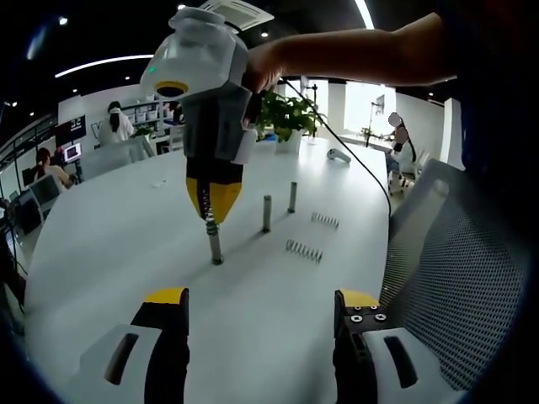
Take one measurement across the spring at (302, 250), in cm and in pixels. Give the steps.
Real span ≈ 5.3 cm
Opposite edges: (286, 243), (321, 258)
Apparent span = sqrt((321 - 286)^2 + (258 - 243)^2) = 38 px
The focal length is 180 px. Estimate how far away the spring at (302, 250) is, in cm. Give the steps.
Depth = focal length * real span / apparent span = 180 * 5.3 / 38 = 25.1 cm
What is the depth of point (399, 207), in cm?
31.0
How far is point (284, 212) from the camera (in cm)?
33.5
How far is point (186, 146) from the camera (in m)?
0.163
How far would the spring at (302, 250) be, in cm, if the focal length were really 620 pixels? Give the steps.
Depth = focal length * real span / apparent span = 620 * 5.3 / 38 = 86.5 cm
